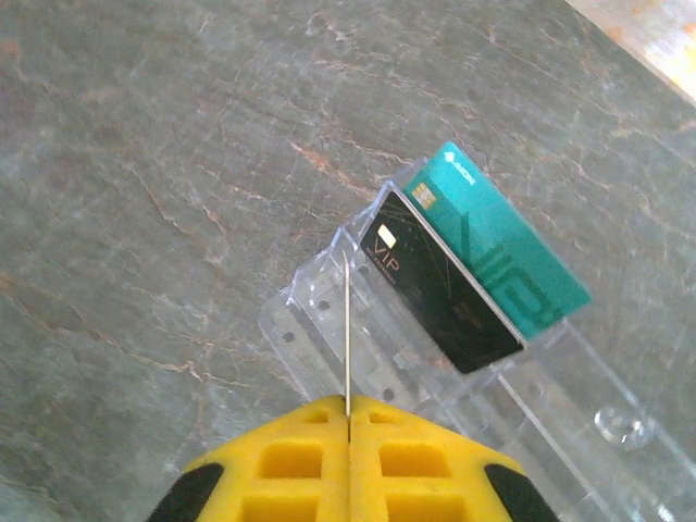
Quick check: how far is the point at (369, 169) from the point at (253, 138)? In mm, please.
87
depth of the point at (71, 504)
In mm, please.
217
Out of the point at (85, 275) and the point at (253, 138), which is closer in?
point at (85, 275)
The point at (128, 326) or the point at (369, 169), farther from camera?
point at (369, 169)
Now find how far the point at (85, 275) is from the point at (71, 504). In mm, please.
125
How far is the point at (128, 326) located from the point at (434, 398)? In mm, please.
187
